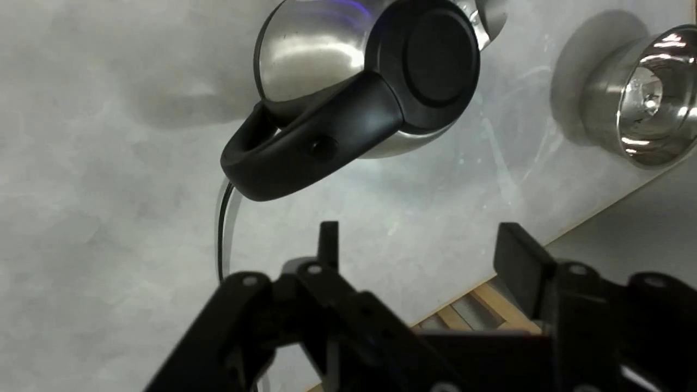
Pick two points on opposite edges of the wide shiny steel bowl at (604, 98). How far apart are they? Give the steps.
Real size ≈ 16.3 cm
Edge pixels: (638, 39), (638, 166)
Apparent size = 166 - 39 = 127 px
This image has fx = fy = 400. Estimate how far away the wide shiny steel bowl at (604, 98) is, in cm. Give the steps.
Distance = focal length · real size / apparent size = 400 · 16.3 / 127 = 51.3 cm
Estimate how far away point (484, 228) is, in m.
0.60
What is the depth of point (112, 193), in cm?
41.6
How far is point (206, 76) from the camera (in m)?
0.41
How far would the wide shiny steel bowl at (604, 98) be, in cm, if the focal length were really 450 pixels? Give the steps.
Distance = focal length · real size / apparent size = 450 · 16.3 / 127 = 57.8 cm
